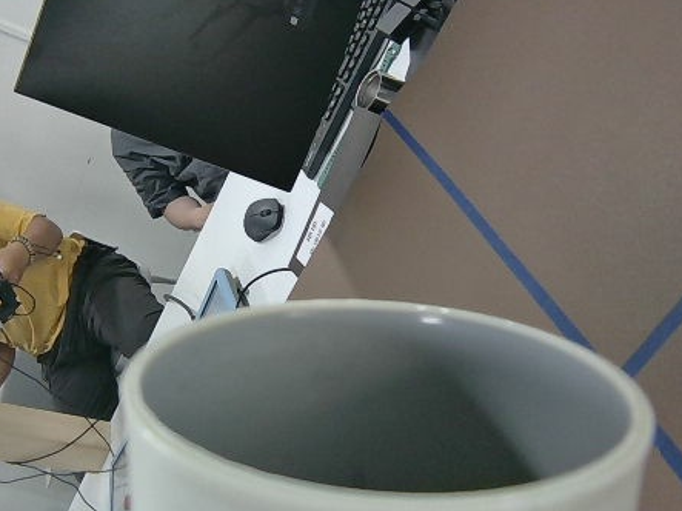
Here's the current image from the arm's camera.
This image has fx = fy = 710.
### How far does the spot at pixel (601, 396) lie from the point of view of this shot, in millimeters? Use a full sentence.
The camera is separated from the spot at pixel (601, 396) by 127 mm.

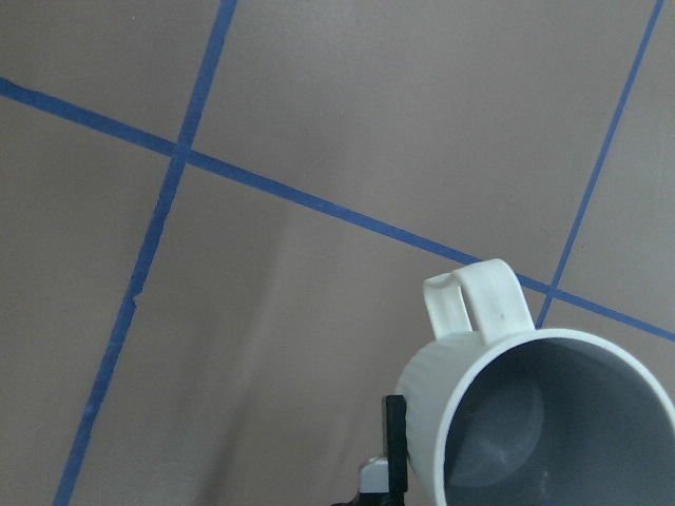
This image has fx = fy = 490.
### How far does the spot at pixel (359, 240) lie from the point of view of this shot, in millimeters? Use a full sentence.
The camera is separated from the spot at pixel (359, 240) by 398 mm.

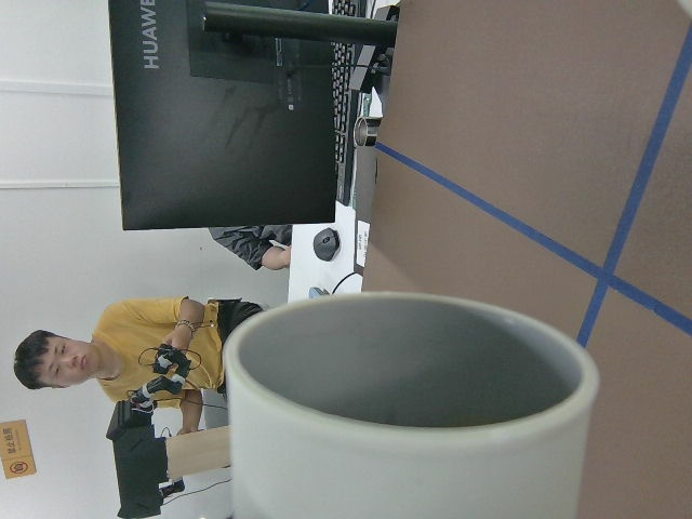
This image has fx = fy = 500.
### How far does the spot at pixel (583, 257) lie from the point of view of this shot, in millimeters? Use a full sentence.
The camera is separated from the spot at pixel (583, 257) by 405 mm.

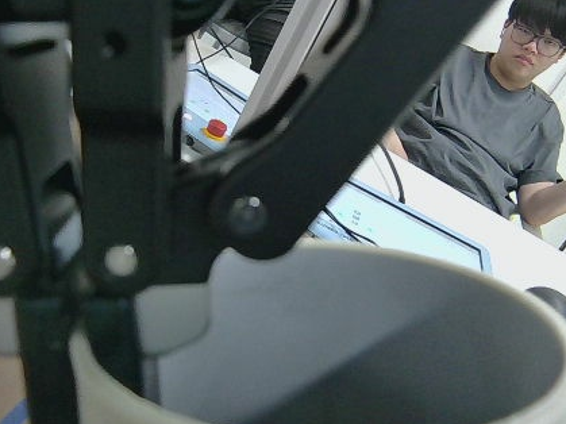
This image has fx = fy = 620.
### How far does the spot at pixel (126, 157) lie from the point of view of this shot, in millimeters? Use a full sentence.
The camera is separated from the spot at pixel (126, 157) by 91 mm.

